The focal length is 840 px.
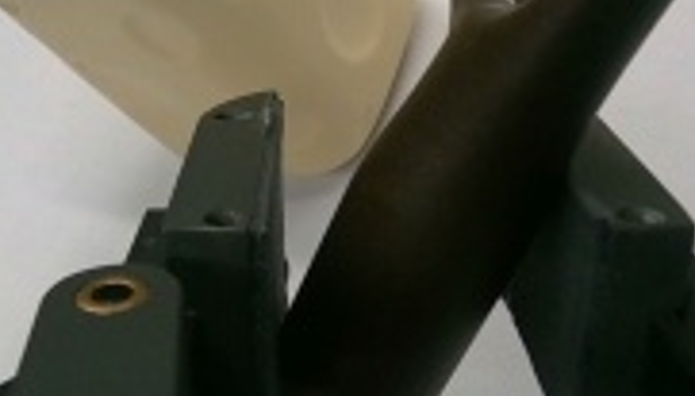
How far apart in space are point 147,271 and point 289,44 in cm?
15.1

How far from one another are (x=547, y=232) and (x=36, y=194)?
28.9 cm

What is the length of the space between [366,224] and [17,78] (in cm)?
34.3

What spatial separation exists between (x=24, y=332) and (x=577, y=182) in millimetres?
262

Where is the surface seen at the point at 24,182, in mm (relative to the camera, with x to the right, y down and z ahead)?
(-135, -7, 347)

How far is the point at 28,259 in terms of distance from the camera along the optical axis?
32.1cm

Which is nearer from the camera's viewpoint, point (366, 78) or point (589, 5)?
point (589, 5)

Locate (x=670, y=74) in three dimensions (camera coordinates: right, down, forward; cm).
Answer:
(9.0, -3.4, 23.3)

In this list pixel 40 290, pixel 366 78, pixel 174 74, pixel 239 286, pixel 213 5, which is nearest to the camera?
pixel 239 286

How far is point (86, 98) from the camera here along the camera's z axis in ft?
1.166

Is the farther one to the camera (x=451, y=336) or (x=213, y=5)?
(x=213, y=5)

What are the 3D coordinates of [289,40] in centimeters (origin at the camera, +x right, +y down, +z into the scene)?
(-1.5, -4.2, 22.1)

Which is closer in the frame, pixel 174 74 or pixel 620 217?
pixel 620 217

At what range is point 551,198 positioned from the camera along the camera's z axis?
0.294ft

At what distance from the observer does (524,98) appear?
84mm

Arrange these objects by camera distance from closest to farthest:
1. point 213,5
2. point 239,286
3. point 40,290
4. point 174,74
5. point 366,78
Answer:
point 239,286 < point 213,5 < point 174,74 < point 366,78 < point 40,290

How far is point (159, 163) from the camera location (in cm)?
31.3

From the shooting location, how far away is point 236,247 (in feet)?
0.251

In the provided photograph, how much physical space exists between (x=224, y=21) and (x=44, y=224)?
0.521 ft

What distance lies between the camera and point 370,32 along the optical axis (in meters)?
0.249

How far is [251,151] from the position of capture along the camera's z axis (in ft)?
0.308

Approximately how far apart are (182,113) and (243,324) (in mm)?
177

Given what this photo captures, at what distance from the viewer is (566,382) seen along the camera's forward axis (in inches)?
3.39
